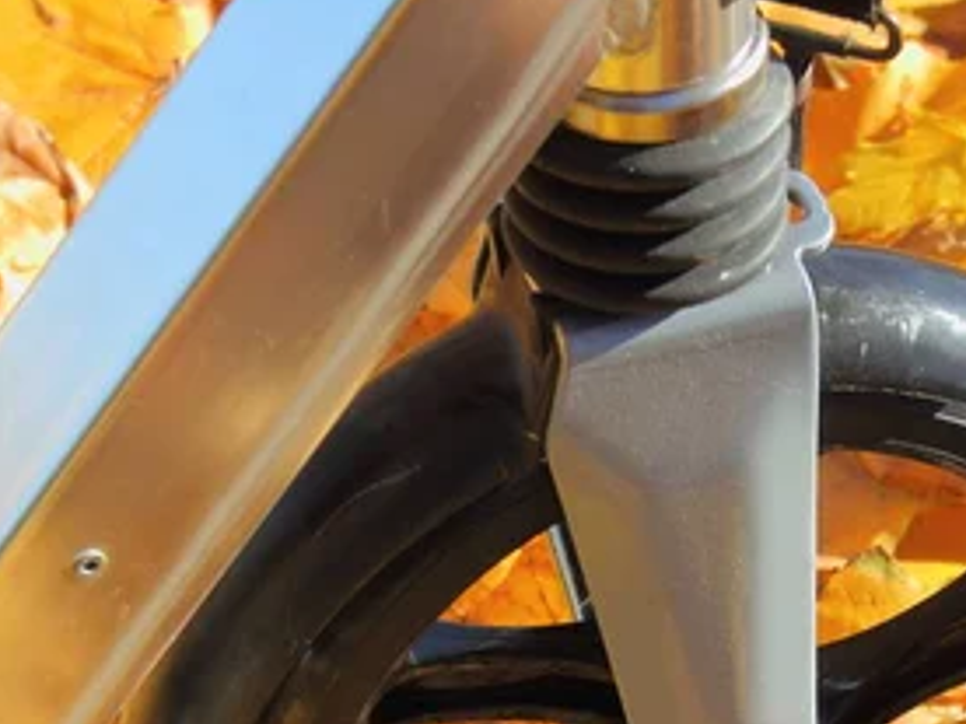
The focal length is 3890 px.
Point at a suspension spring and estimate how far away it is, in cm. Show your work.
Location: (656, 208)
Opposite edges: (519, 260), (789, 159)
Apparent size = sqrt((789 - 519)**2 + (260 - 159)**2) = 288 px
Actual size ~ 5.2 cm
Depth = focal length * actual size / apparent size = 3890 * 5.2 / 288 = 70.2 cm
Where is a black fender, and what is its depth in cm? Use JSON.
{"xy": [446, 473], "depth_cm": 73.0}
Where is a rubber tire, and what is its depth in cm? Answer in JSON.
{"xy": [425, 585], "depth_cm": 74.0}
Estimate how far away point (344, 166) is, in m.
0.667
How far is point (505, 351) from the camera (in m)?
0.735
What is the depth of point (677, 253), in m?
0.703
